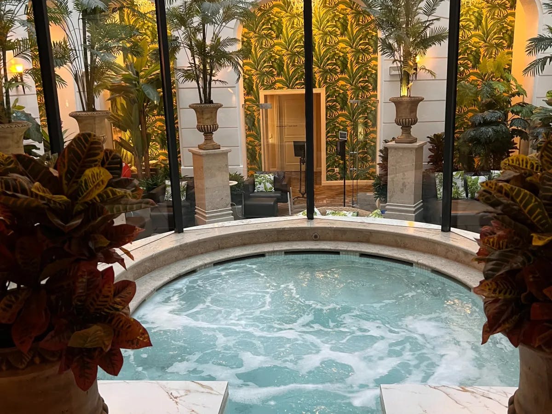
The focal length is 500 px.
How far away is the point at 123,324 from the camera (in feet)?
4.93

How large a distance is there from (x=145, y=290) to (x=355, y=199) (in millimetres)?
3093

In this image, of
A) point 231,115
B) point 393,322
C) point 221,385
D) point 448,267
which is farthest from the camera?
point 231,115

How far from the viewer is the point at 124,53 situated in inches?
221

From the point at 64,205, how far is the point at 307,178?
5.05 meters

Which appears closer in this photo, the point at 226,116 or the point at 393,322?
the point at 393,322

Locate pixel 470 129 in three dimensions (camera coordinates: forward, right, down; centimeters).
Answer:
(553, 216, -85)

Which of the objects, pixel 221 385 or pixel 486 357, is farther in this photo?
pixel 486 357

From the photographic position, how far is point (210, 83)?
20.2ft

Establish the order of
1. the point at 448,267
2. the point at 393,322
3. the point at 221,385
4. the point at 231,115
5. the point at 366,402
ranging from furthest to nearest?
the point at 231,115
the point at 448,267
the point at 393,322
the point at 366,402
the point at 221,385

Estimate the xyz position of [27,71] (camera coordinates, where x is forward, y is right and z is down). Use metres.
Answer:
(5.05, -2.52, -1.37)

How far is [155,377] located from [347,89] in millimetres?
4228

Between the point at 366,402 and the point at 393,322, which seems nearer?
the point at 366,402

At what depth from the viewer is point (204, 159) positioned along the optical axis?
6.40 metres

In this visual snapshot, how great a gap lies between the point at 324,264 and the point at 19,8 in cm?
406

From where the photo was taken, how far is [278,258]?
5.85 m

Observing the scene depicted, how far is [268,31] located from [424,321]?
3.98 m

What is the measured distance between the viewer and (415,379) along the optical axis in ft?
11.2

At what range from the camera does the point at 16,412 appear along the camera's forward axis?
151 centimetres

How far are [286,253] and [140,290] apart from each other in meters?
1.83

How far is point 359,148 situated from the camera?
6426 mm

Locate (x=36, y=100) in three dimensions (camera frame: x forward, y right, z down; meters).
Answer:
(5.12, -2.47, -1.09)

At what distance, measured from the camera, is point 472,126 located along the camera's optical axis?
218 inches
